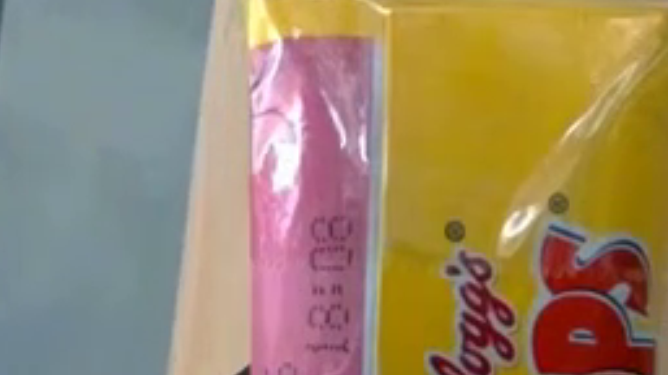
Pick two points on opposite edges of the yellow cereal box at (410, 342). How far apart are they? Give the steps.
Physical span ~ 3.3 cm
Edges: (253, 342), (653, 342)
Span in pixels = 653 - 253 = 400 px
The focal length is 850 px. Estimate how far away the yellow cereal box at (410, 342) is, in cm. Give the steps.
Distance from the camera = focal length * physical span / span in pixels = 850 * 3.3 / 400 = 7.0 cm
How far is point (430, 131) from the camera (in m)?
0.069
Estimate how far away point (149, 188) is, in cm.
152.5
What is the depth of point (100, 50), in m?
1.613
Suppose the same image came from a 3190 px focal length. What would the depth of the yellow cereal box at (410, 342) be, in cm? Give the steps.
Distance from the camera = focal length * physical span / span in pixels = 3190 * 3.3 / 400 = 26.3 cm
